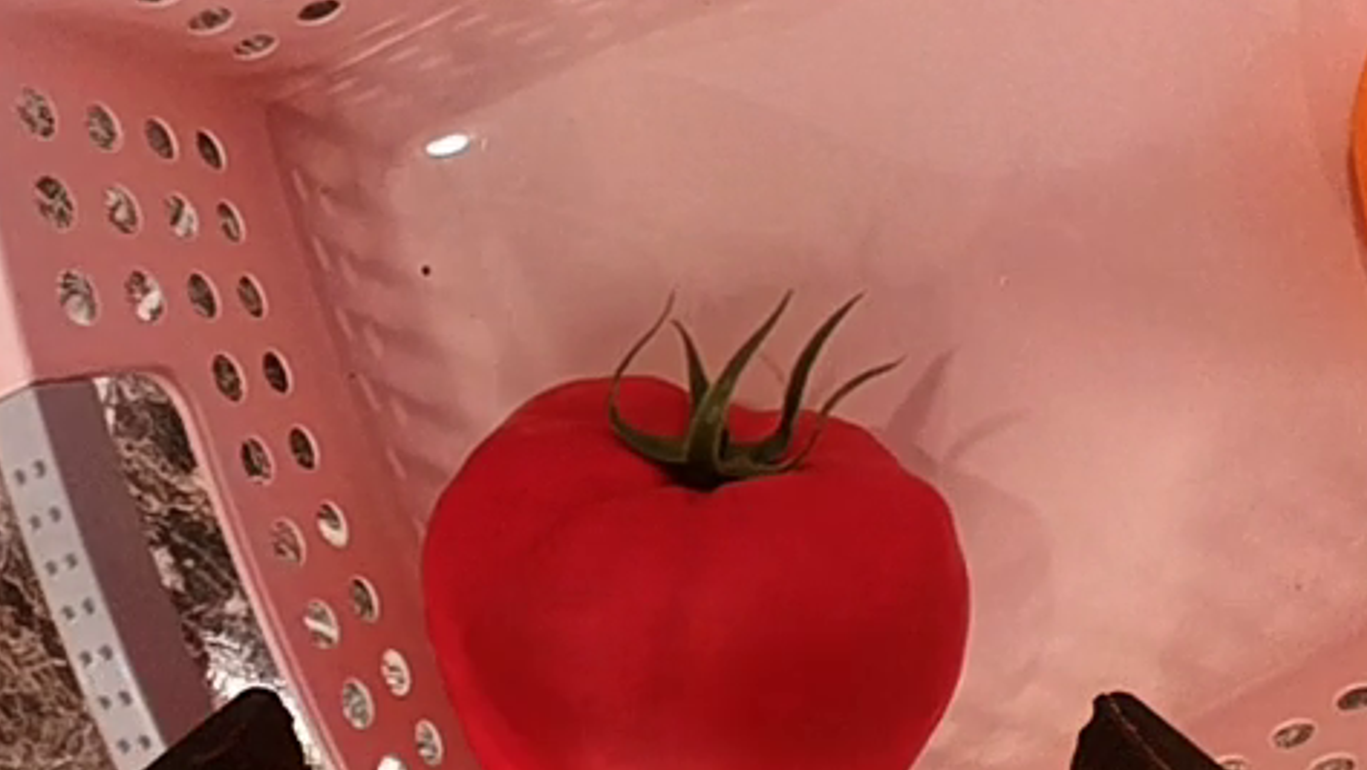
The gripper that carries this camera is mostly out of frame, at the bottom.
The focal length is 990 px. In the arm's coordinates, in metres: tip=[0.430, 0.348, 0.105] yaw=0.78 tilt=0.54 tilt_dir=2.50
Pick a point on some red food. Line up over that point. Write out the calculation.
Red food: at (696, 601)
Going straight down, the gripper lands at: (702, 703)
Gap right in the image ≈ -0.001 m
Gap up in the image ≈ 0.013 m
Image right, in the arm's axes = (cos(yaw), sin(yaw)) = (cos(0.78), sin(0.78)) = (0.711, 0.703)
Image up, in the arm's axes = (-sin(yaw), cos(yaw)) = (-0.703, 0.711)
Move = gap right × image right + gap up × image up = -0.001 × (0.711, 0.703) + 0.013 × (-0.703, 0.711) = (-0.010, 0.009) m
Target = tip + move = (0.430, 0.348) + (-0.010, 0.009) = (0.420, 0.357) m
Length of the move = √((-0.010)² + 0.009²) = 0.013 m
Already lined up (within 0.02 m)? 0.013 < 0.02, so yes
